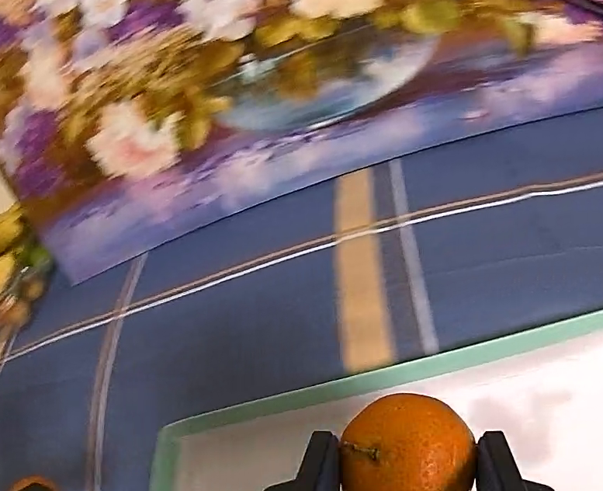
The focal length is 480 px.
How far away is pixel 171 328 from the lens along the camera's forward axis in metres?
0.333

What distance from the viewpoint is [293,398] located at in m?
0.221

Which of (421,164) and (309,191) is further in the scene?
(309,191)

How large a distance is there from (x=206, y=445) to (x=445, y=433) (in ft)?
0.596

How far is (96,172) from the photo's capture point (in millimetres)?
382

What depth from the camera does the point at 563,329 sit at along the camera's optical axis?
7.23 inches

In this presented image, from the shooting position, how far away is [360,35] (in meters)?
0.306

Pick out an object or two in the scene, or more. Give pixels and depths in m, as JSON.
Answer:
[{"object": "tray", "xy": [281, 402], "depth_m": 0.224}]

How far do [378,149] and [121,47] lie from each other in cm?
21.4

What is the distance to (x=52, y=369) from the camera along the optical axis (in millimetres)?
377

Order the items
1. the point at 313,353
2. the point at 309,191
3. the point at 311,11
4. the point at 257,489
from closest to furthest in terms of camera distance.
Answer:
the point at 257,489, the point at 313,353, the point at 311,11, the point at 309,191

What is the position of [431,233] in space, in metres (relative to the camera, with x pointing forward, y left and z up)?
(0.284, -0.079, 0.008)

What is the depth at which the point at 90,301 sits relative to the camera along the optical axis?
0.414 meters

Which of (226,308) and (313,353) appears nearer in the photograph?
(313,353)

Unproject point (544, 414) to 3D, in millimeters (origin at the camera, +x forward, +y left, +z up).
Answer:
(185, -109, -75)

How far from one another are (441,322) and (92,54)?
0.318m

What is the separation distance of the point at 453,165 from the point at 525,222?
0.261ft

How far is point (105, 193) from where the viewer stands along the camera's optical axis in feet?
1.286
